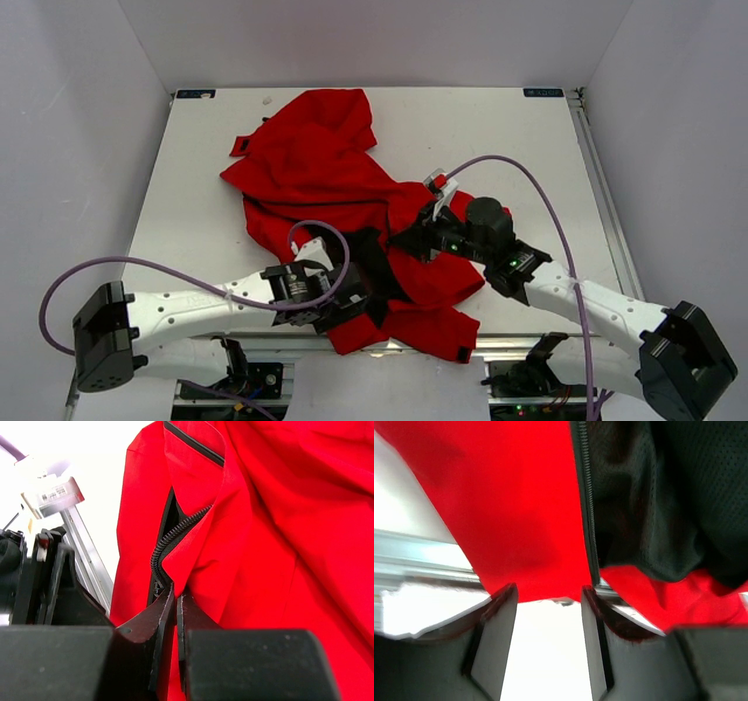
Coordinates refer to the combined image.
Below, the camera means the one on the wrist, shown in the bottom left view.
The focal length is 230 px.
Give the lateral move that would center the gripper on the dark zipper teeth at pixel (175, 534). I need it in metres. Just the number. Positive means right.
-0.002
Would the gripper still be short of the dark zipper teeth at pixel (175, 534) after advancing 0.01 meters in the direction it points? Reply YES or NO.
YES
